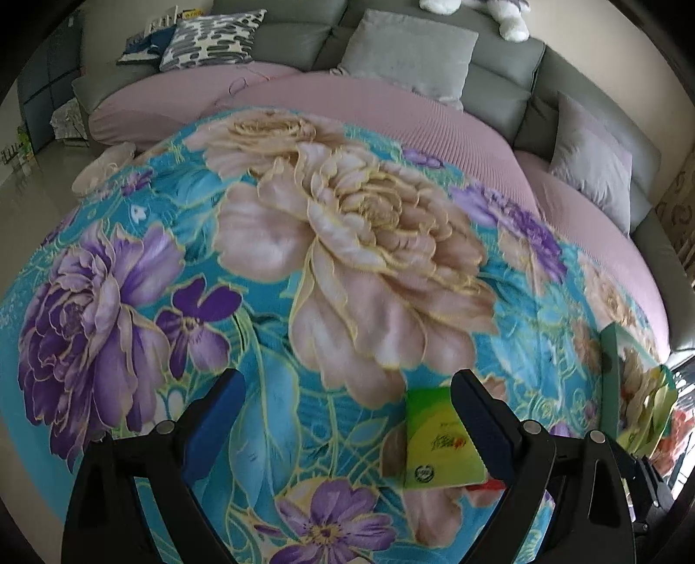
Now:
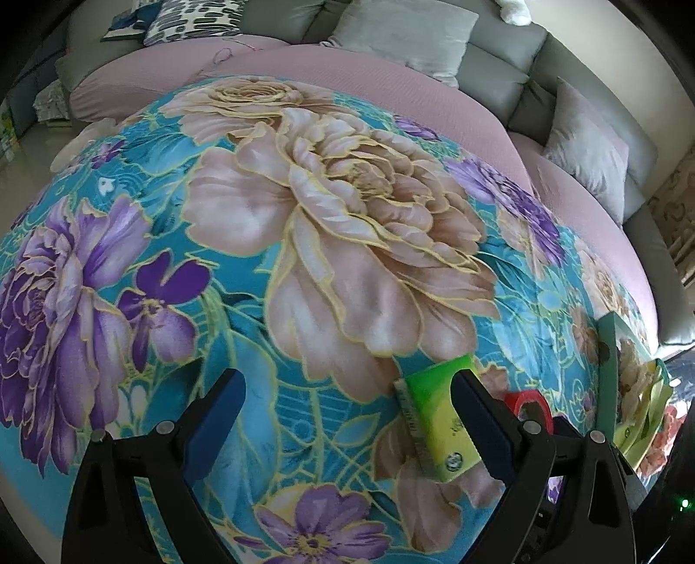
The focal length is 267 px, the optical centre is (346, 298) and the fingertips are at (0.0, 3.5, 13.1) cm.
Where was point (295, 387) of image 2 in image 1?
[314, 394]
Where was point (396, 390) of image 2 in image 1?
[402, 398]
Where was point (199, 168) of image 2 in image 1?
[226, 202]
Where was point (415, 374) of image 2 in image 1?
[419, 385]
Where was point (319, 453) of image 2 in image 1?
[334, 451]
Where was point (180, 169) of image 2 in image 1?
[209, 202]
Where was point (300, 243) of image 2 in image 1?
[318, 271]
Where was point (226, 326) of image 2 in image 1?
[255, 342]
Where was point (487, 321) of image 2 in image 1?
[486, 337]
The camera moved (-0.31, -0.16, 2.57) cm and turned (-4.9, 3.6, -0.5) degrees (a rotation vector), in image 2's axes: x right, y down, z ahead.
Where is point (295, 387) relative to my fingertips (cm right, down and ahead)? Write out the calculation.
In image 1: (314, 394)
Lens distortion: small
With the camera's turn undone = (314, 394) rotated by (4.9, -3.6, 0.5) degrees = (297, 369)
Shift in y = 369 − 387 = -18 px
Pixels from centre = 369 − 298 = 71 px
Depth = (focal length × move down − pixels from centre × move ahead) / shift = (267 × (-0.16) − 71 × 2.57) / (-18) = (-42.72 − 182.47) / (-18) = -225.19 / (-18) = 12.5 cm
Right of the camera ≈ -2.5 cm
Down from the camera ≈ 4.4 cm
From the fingertips = (right, down, depth) − fingertips = (-2.5, 4.4, 12.5) − (0.0, 3.5, 13.1) = (-2.5, 0.9, -0.6) cm
Between the fingers? maybe
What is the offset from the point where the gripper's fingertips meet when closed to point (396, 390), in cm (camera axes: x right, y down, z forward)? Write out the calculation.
In image 1: (402, 398)
Lens distortion: too large to triangulate
Depth ≈ 14.2 cm
Right of the camera ≈ 2.8 cm
Down from the camera ≈ 5.2 cm
From the fingertips = (right, down, depth) − fingertips = (2.8, 5.2, 14.2) − (0.0, 3.5, 13.1) = (2.8, 1.7, 1.1) cm
Between the fingers? no
